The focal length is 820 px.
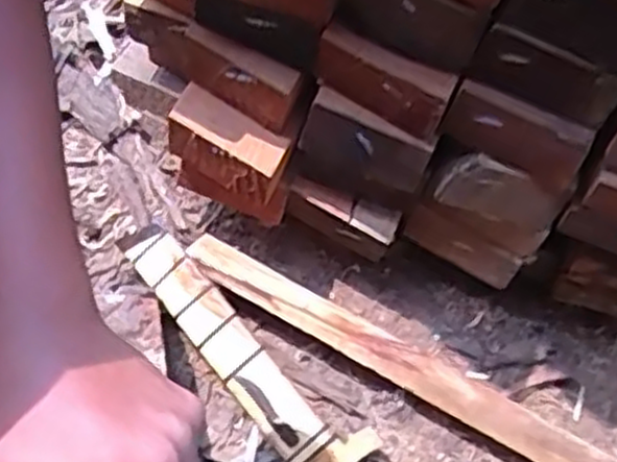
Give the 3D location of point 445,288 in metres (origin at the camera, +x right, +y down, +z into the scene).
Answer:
(0.152, 0.064, 0.918)

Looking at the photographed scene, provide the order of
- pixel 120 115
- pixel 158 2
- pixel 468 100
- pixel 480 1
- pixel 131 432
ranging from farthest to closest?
pixel 120 115
pixel 158 2
pixel 468 100
pixel 480 1
pixel 131 432

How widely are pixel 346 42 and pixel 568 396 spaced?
465mm

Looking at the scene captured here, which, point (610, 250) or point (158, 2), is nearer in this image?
point (610, 250)

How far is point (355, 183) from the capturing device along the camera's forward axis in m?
0.825

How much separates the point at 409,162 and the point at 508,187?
0.095 metres

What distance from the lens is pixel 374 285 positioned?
3.045 feet

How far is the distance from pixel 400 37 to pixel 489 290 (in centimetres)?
34.9

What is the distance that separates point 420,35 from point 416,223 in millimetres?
239

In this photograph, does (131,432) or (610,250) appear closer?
(131,432)

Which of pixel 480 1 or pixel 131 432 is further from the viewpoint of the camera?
pixel 480 1

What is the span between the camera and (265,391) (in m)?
0.837

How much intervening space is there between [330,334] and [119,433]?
56.3 cm

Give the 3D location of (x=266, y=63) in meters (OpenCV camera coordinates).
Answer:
(-0.039, -0.156, 0.757)

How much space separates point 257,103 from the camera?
0.774 m

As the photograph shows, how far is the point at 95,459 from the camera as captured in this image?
0.293 meters

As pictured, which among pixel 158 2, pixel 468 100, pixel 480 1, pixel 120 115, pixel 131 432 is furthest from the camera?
pixel 120 115

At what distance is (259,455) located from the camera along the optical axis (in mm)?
843

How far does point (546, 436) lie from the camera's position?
853 millimetres

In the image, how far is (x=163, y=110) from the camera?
3.309 ft

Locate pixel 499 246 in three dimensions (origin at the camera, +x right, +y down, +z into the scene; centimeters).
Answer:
(19.2, 1.6, 83.2)

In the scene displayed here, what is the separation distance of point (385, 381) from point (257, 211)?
0.743ft

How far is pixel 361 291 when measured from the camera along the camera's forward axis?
0.932 meters
